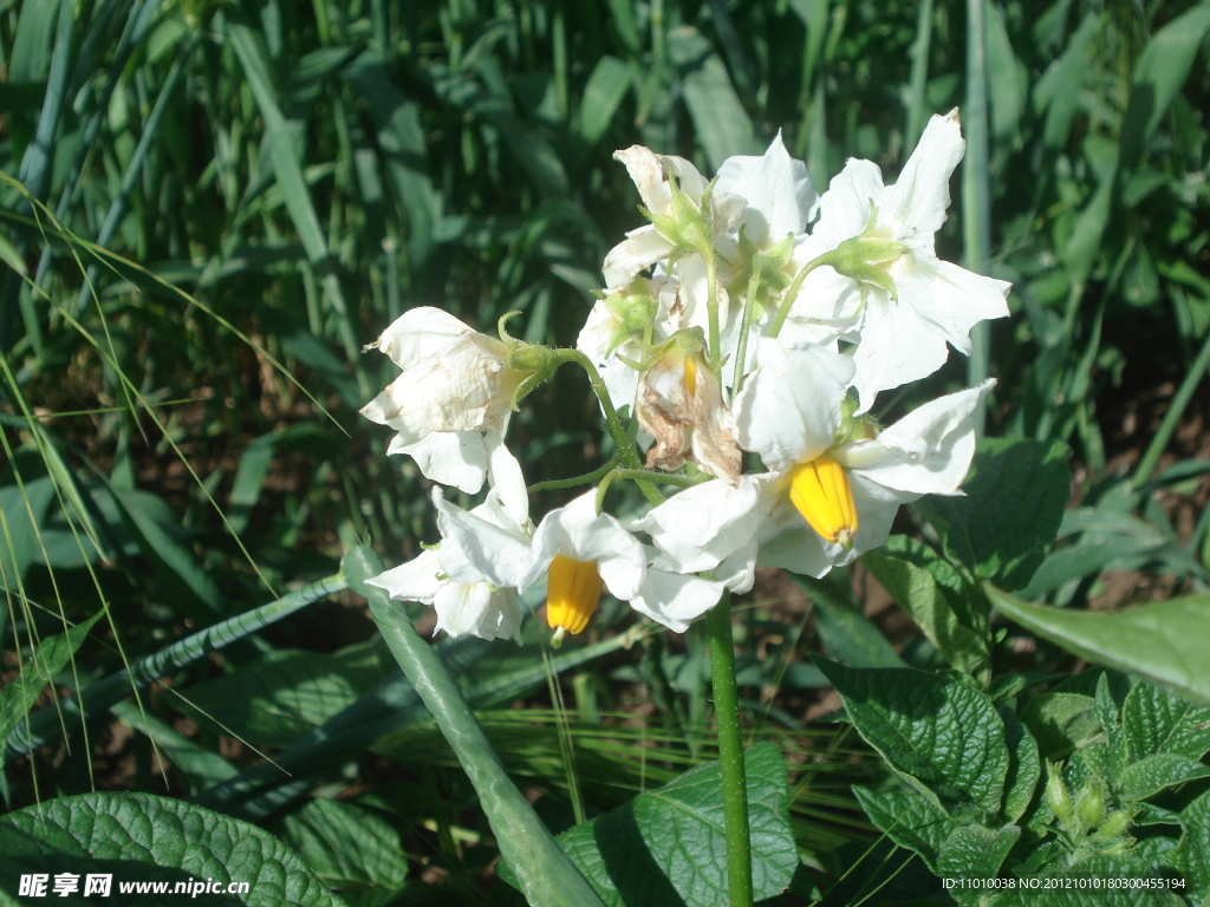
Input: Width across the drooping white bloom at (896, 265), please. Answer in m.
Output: Around 0.025 metres, I'd say.
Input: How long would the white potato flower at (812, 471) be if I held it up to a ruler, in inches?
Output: About 1.2 inches.
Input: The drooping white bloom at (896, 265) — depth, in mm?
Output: The camera is 116 millimetres from the drooping white bloom at (896, 265).
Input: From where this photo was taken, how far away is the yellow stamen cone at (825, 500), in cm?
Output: 10.0 centimetres from the camera.
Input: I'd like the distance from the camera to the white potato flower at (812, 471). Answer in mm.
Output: About 101 millimetres.
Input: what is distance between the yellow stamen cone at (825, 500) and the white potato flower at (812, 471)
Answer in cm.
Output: Estimated: 0.3 centimetres.
